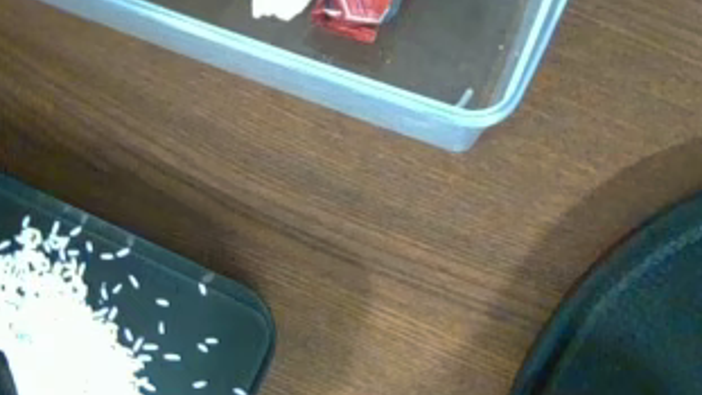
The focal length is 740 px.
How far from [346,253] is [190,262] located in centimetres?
7.6

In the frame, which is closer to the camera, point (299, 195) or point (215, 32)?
point (215, 32)

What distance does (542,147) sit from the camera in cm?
37.4

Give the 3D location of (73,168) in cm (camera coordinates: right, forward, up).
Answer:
(-14.5, 39.0, 1.6)

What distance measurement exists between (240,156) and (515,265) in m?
0.150

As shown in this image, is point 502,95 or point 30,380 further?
point 30,380

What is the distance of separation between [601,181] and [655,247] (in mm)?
41

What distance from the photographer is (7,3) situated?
41.2 centimetres

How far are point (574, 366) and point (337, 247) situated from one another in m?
0.127

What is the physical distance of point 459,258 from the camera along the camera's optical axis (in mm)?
366

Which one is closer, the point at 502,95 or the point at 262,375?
the point at 502,95

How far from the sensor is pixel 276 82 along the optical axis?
371 millimetres

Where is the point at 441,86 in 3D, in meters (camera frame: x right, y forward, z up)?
(0.048, 0.382, 0.059)

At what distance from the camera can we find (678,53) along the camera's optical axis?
37.8 cm

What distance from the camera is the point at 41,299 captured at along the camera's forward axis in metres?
0.372

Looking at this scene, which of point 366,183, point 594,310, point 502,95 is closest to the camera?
point 502,95

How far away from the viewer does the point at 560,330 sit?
1.143ft

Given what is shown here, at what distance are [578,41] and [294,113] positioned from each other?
0.157 meters

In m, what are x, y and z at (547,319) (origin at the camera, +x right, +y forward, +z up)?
(0.095, 0.358, -0.058)

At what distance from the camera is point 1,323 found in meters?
0.371

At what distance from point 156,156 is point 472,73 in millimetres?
172

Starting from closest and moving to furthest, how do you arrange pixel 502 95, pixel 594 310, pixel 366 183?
1. pixel 502 95
2. pixel 594 310
3. pixel 366 183

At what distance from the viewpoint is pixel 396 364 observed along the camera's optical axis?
359mm
